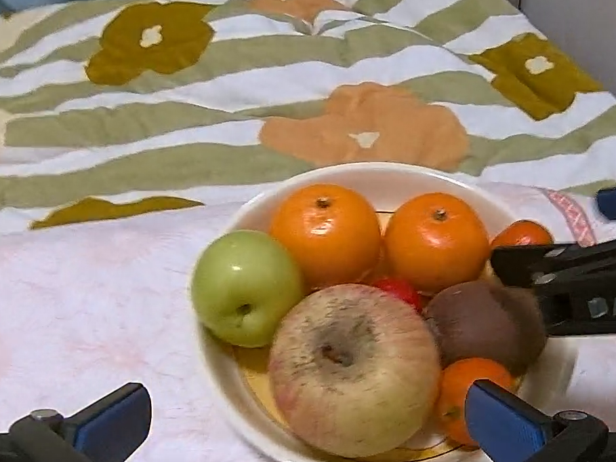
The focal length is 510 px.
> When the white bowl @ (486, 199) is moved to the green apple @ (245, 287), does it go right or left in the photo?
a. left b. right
a.
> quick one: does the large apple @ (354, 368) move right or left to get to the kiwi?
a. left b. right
b.
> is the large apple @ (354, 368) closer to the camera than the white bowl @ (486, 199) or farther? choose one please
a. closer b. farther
a.
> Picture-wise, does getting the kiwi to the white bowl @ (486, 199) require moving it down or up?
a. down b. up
b.
